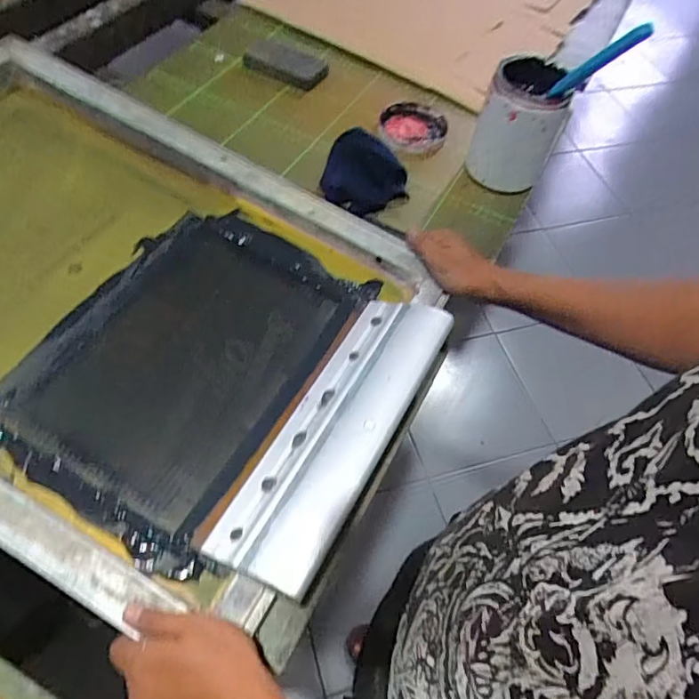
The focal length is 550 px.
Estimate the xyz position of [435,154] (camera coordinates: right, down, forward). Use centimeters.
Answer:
(12.4, -28.1, 79.6)

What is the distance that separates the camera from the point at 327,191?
708 mm

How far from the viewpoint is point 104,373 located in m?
0.530

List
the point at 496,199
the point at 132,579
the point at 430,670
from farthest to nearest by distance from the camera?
the point at 496,199 → the point at 132,579 → the point at 430,670

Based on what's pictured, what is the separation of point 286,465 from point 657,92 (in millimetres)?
2541

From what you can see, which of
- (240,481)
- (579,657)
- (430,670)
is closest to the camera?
(579,657)

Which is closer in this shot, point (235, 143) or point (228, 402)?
point (228, 402)

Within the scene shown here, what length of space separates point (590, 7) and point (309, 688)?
4.849ft

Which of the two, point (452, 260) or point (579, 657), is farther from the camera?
point (452, 260)

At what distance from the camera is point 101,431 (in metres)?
0.505

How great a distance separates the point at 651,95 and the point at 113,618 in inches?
108.90

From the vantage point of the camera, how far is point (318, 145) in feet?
2.493

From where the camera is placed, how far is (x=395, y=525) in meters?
1.392

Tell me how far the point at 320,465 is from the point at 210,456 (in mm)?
113

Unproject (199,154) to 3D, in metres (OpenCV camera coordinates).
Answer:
(-0.182, -0.237, 0.671)

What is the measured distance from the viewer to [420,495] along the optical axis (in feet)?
4.682

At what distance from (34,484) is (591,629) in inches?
17.22

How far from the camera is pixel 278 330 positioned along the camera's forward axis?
58.9cm

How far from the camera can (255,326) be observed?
0.584 meters

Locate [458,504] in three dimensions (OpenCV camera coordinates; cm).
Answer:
(28.6, 40.7, 145.0)

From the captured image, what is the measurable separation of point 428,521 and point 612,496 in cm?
119.2

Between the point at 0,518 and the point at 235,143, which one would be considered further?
the point at 235,143

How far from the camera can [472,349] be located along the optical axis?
1749mm
